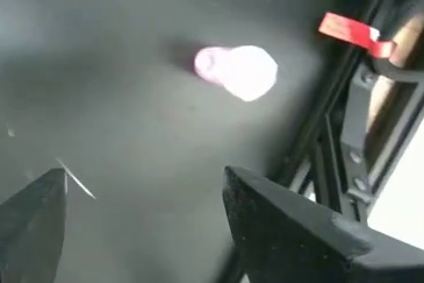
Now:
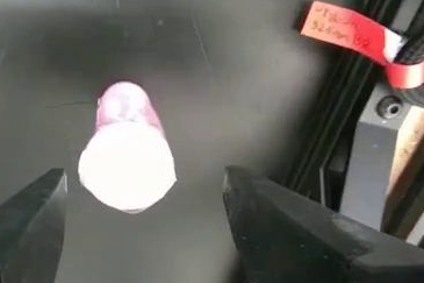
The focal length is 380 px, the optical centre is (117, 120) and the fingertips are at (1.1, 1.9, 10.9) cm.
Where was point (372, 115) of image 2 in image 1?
[358, 80]
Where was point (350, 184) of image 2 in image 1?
[345, 126]
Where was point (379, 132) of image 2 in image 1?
[362, 90]
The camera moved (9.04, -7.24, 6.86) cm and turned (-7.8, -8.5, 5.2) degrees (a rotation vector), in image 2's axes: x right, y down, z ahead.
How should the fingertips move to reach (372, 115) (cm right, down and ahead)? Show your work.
Match in image 1: (358, 80)
Lens distortion: small
Without the rotation = (358, 80) rotated by (7.8, 8.5, -5.2) degrees = (447, -10)
Disparity in y = -10 - 115 = -125 px
Pixels from centre = -10 - 120 = -130 px
Depth = (focal length * move down - pixels from centre * move ahead) / disparity = (380 * (-7.24) - (-130) * 6.86) / (-125) = (-2751.2 - (-891.8)) / (-125) = -1859.4 / (-125) = 14.9 cm
Right of the camera = (x - centre x) * depth / focal length = (372 - 117) * 14.9 / 380 = 10.0 cm
Down from the camera = (y - centre y) * depth / focal length = (115 - 120) * 14.9 / 380 = -0.2 cm
From the fingertips = (right, down, depth) - fingertips = (10.0, -0.2, 14.9) - (1.1, 1.9, 10.9) = (8.9, -2.1, 4.0) cm
Between the fingers? no
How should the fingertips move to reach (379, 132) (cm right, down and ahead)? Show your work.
Match in image 1: (362, 90)
Lens distortion: small
Without the rotation = (362, 90) rotated by (7.8, 8.5, -5.2) degrees = (452, 2)
Disparity in y = 2 - 132 = -130 px
Pixels from centre = 2 - 120 = -118 px
Depth = (focal length * move down - pixels from centre * move ahead) / disparity = (380 * (-7.24) - (-118) * 6.86) / (-130) = (-2751.2 - (-809.48)) / (-130) = -1941.72 / (-130) = 14.9 cm
Right of the camera = (x - centre x) * depth / focal length = (379 - 117) * 14.9 / 380 = 10.3 cm
Down from the camera = (y - centre y) * depth / focal length = (132 - 120) * 14.9 / 380 = 0.5 cm
From the fingertips = (right, down, depth) - fingertips = (10.3, 0.5, 14.9) - (1.1, 1.9, 10.9) = (9.2, -1.4, 4.0) cm
Between the fingers? no
